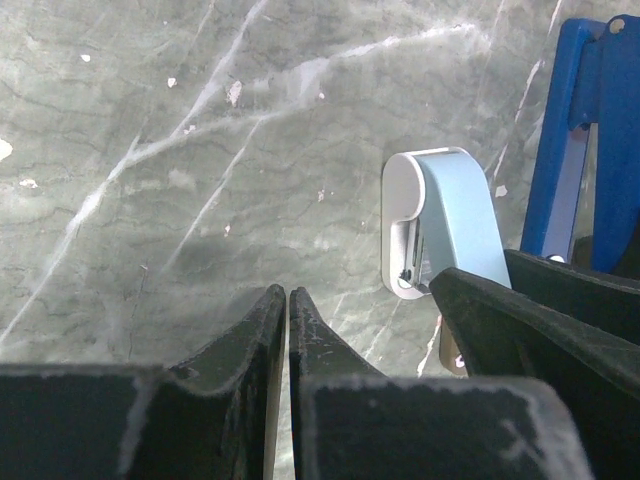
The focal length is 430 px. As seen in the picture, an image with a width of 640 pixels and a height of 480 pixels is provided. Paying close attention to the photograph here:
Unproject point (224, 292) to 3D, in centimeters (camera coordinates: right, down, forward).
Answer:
(-3.4, 1.9, 15.4)

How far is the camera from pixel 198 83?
0.429ft

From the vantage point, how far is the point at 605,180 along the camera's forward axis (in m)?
0.205

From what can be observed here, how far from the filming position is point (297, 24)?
0.142m

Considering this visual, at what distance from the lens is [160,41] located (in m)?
0.122

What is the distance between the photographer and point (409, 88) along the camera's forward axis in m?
0.173

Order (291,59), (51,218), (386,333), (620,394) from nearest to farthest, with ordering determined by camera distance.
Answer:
(620,394)
(51,218)
(291,59)
(386,333)

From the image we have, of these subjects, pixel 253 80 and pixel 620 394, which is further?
pixel 253 80

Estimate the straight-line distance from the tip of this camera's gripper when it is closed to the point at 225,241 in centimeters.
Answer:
2.8

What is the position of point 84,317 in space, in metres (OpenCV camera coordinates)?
(-0.074, 0.024, 0.131)

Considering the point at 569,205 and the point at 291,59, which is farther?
the point at 569,205

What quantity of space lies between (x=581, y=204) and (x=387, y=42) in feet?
0.491

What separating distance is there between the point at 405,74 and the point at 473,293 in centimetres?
8.9

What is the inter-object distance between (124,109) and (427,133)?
11.9 cm

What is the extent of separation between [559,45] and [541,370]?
170 millimetres

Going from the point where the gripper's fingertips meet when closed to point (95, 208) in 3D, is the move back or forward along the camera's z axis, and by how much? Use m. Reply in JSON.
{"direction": "back", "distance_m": 0.024}

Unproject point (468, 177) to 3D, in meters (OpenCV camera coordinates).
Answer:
(0.053, -0.023, 0.158)

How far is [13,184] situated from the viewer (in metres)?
0.113

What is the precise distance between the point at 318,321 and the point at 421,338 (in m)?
0.126

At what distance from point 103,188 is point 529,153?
0.651 feet

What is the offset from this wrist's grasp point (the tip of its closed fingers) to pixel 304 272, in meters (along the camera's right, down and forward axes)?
(0.005, -0.006, 0.021)

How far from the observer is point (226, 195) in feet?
0.476

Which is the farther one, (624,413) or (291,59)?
(291,59)

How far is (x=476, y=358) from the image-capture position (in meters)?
0.140

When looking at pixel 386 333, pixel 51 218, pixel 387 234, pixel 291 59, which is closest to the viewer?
pixel 51 218

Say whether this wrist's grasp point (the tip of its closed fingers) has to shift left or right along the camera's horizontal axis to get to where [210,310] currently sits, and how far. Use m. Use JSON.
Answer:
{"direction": "left", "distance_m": 0.028}

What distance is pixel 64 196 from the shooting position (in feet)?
0.393
